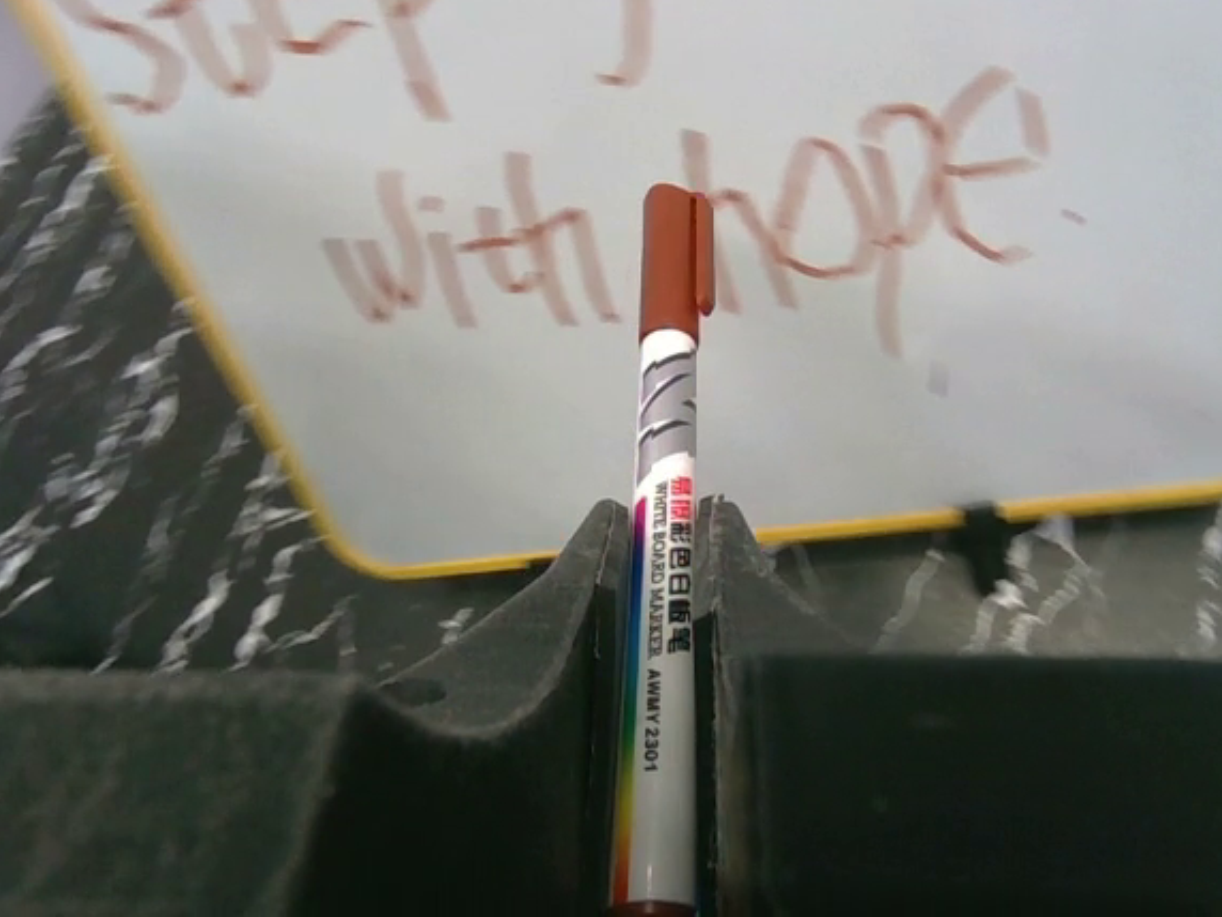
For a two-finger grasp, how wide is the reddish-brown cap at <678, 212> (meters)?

I'd put it at 0.013 m.

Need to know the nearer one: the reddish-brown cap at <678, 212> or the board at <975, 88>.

That would be the reddish-brown cap.

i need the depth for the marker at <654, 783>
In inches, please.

4.1 in from the camera.

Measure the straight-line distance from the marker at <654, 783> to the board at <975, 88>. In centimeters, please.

Estimated: 20.1 cm.

